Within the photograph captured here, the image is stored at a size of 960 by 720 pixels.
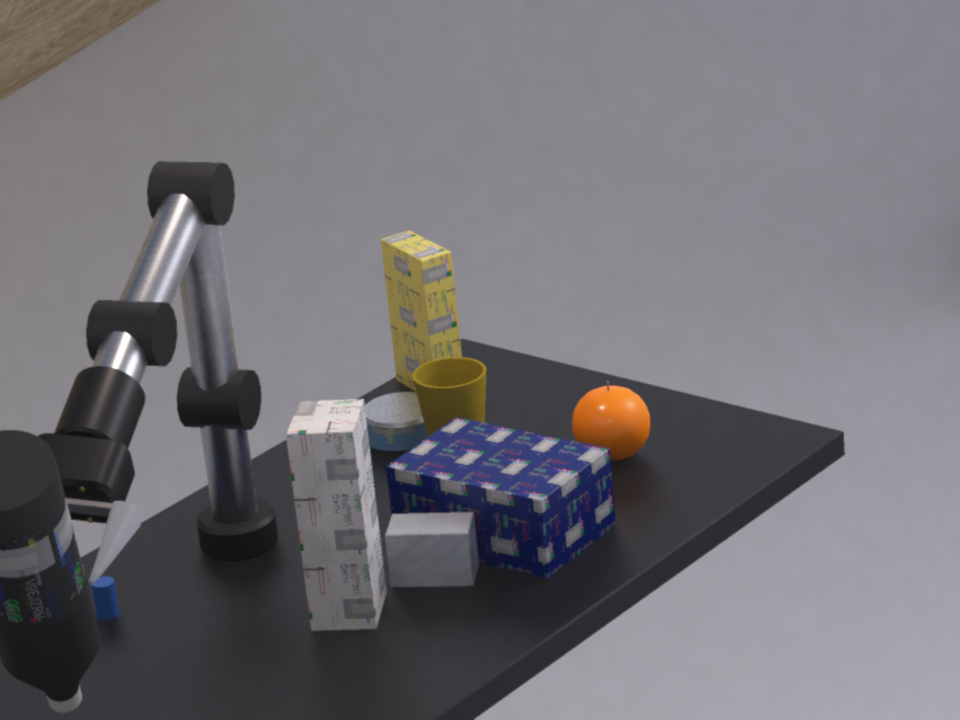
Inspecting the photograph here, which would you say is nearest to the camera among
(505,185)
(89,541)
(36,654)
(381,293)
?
(36,654)

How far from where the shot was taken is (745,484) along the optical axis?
3.043 meters

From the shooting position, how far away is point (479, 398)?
311.5 cm

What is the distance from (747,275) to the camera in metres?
5.924

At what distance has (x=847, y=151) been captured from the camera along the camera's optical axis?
649.8cm

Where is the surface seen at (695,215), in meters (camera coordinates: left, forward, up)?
(-0.443, 6.239, 0.297)

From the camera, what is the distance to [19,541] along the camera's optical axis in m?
2.471

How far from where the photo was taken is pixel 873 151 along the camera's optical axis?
6484 millimetres

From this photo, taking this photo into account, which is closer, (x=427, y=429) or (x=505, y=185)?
(x=427, y=429)

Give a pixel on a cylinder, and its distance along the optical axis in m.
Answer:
(105, 598), 2.896 m

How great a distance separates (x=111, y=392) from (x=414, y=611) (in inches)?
14.87

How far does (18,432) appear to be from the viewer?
8.197 feet

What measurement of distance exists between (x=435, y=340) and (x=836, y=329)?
249.5cm

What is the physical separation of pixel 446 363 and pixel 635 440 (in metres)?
0.220

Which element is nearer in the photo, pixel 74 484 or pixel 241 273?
pixel 74 484

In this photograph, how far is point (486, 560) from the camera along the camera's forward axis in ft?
9.626

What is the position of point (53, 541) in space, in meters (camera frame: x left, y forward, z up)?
(0.351, 2.496, -0.149)

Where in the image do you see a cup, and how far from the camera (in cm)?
(450, 391), 309.3 cm

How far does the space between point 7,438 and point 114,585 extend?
436 millimetres
